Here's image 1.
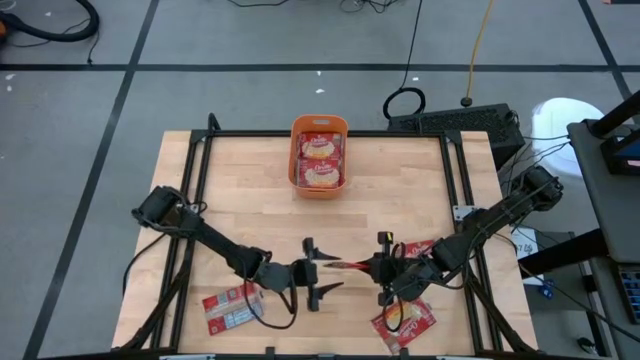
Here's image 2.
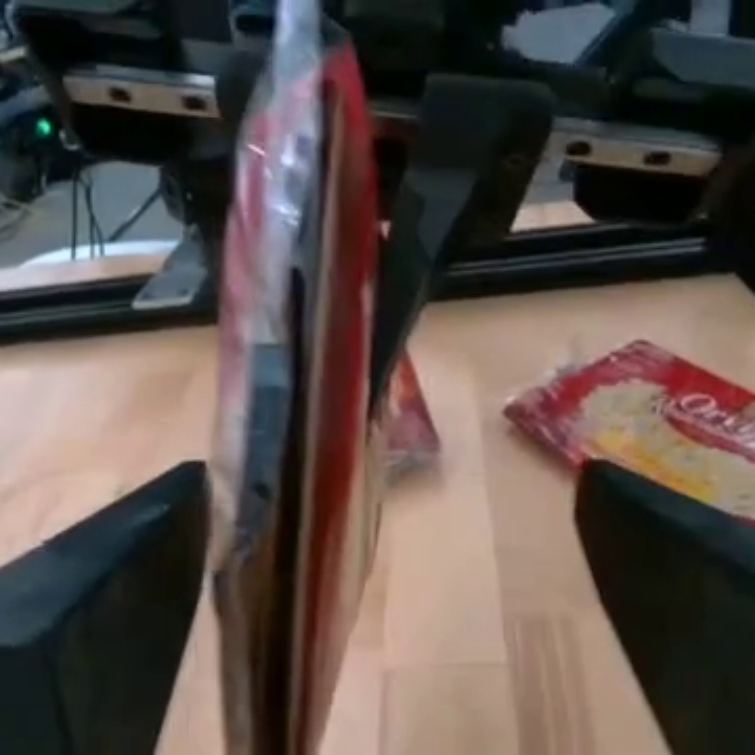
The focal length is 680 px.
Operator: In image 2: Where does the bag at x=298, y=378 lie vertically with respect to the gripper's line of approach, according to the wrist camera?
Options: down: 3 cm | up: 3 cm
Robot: up: 3 cm
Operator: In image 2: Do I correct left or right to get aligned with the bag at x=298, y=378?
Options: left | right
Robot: left
